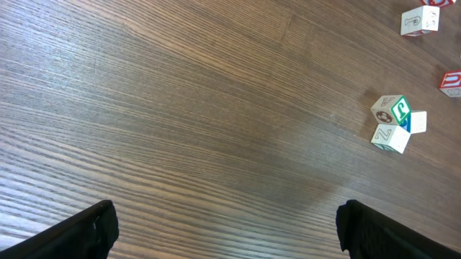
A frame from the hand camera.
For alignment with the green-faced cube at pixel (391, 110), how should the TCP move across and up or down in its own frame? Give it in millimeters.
The alignment correction needed for the green-faced cube at pixel (391, 110) in gripper coordinates is 210 mm to the right and 38 mm down.
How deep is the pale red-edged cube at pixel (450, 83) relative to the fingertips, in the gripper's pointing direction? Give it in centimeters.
The pale red-edged cube at pixel (450, 83) is 28.1 cm ahead.
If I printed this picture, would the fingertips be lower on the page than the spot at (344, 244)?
No.
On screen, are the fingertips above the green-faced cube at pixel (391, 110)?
No.
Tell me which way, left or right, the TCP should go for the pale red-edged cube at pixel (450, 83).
The answer is right.
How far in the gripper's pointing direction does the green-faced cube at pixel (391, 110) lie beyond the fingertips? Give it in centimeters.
21.2 cm more.
